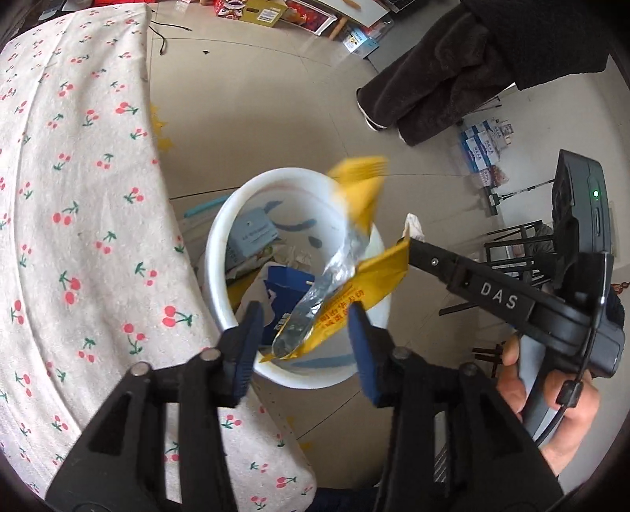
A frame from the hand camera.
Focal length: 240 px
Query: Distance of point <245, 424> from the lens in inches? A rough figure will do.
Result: 5 inches.
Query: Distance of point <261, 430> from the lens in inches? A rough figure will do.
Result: 5 inches.
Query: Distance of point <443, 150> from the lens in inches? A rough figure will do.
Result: 59 inches.
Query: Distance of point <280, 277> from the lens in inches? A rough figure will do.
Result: 10 inches.
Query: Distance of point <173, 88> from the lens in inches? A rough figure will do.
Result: 17 inches.
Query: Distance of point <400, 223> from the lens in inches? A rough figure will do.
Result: 33 inches.
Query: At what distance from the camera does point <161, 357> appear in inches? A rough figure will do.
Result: 4 inches.
